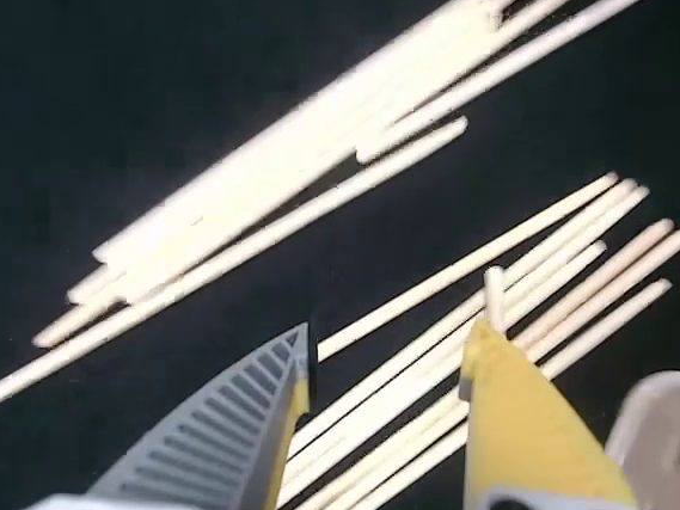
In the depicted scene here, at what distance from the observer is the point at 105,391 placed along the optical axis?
19.5cm

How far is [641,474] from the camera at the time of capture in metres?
0.195

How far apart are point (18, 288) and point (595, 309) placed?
0.673 feet

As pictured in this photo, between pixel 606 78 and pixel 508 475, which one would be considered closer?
pixel 508 475

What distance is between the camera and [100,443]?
0.196 metres

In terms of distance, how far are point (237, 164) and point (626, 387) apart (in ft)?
0.531

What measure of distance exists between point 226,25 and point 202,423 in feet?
0.465

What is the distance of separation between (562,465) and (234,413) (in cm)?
5.7

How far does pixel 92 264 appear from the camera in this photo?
192mm

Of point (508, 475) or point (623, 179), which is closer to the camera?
point (508, 475)

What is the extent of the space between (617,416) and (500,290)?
0.211 ft

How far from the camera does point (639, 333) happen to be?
0.197 m

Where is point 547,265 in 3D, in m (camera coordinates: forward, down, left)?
(0.195, 0.004, -0.074)

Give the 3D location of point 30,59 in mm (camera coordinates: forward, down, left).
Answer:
(186, -66, 105)

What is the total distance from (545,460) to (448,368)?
106mm

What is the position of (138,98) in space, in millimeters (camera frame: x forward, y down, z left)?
(188, -54, 69)

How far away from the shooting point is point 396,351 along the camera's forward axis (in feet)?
0.636

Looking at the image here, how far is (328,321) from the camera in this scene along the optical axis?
0.637ft

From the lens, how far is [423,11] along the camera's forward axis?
190 mm

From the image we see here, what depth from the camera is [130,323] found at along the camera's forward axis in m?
0.193
